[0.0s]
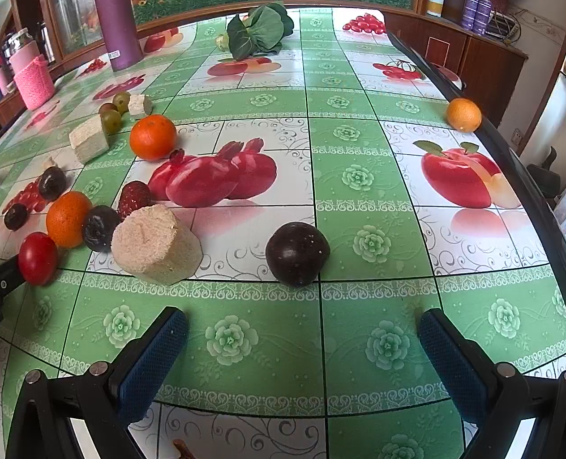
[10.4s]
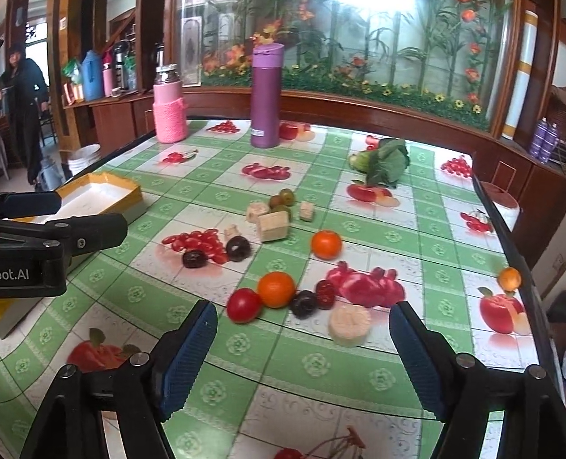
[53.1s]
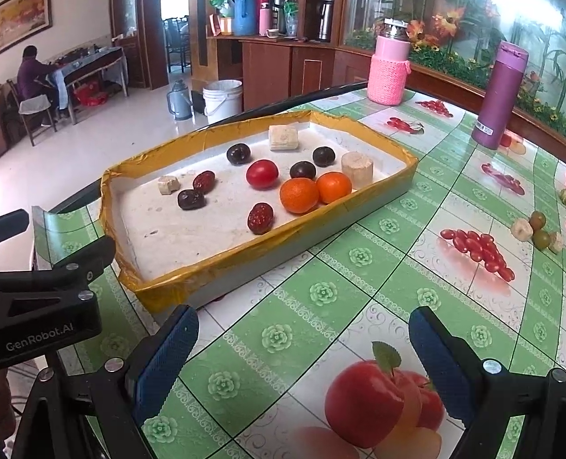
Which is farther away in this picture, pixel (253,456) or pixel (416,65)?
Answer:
pixel (416,65)
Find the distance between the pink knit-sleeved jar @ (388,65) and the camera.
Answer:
approximately 43.7 cm
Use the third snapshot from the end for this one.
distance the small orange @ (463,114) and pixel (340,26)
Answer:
approximately 33.4 cm
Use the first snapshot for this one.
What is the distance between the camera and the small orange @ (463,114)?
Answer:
approximately 17.9 cm
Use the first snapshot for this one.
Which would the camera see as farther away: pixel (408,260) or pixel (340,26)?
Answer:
pixel (340,26)
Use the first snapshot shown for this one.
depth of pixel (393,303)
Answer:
approximately 11.4 cm
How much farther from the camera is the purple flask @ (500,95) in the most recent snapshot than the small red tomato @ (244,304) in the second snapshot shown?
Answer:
10.7 cm
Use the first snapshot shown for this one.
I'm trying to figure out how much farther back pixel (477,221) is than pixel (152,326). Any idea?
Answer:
approximately 4.8 cm
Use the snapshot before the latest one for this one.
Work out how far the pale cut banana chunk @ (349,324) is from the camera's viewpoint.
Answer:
approximately 21.1 cm
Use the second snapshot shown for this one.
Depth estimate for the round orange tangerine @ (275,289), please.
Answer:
approximately 24.0 cm
